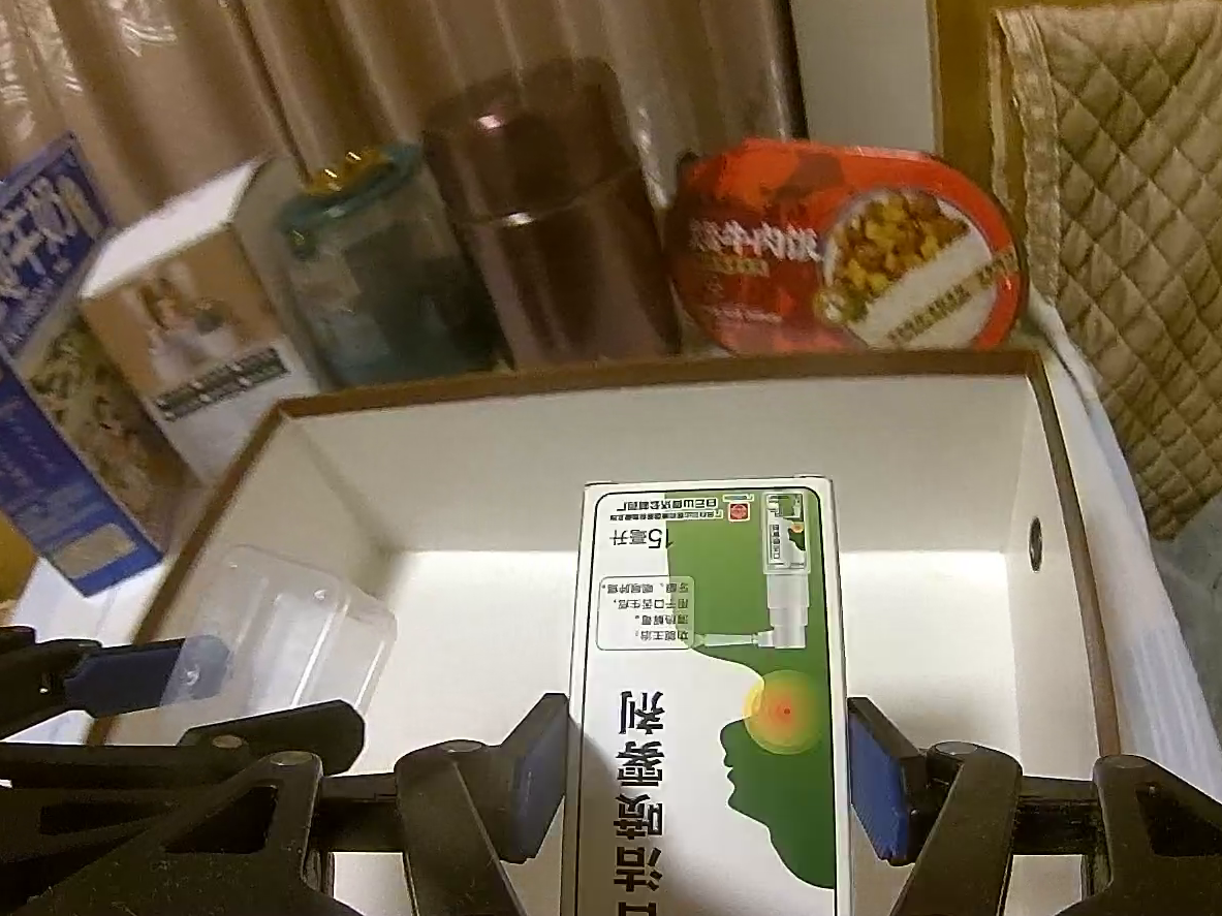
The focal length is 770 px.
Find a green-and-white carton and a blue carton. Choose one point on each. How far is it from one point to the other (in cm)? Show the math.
Green-and-white carton: at (706, 799), depth ≈ 12.2 cm
Blue carton: at (97, 454), depth ≈ 39.0 cm
Difference in the image plane ≈ 41.1 cm
Depth difference = 39.0 - 12.2 = 26.8 cm
Distance = √(difference in the image plane² + depth difference²) = √(41.1² + 26.8²) = 49.1 cm
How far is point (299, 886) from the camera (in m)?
0.058
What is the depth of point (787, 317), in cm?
42.9
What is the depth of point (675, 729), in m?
0.128
